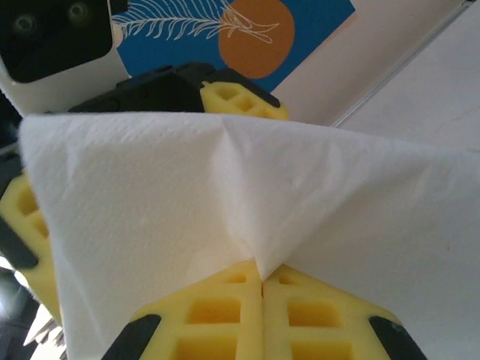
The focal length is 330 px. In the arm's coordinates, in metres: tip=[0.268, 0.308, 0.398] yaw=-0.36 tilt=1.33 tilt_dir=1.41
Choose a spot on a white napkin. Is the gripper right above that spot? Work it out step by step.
White napkin: pixel (155, 201)
Spot straight below the gripper: (264, 277)
Gap right in the image ≈ -0.008 m
Gap up in the image ≈ 0.009 m
Image right, in the arm's axes = (cos(yaw), sin(yaw)) = (cos(-0.36), sin(-0.36)) = (0.936, -0.352)
Image up, in the arm's axes = (-sin(yaw), cos(yaw)) = (0.352, 0.936)
Move = gap right × image right + gap up × image up = -0.008 × (0.936, -0.352) + 0.009 × (0.352, 0.936) = (-0.004, 0.011) m
Target = tip + move = (0.268, 0.308) + (-0.004, 0.011) = (0.264, 0.319) m
Length of the move = √((-0.004)² + 0.011²) = 0.012 m
Lined up (within 0.02 m)? 0.012 < 0.02, so yes
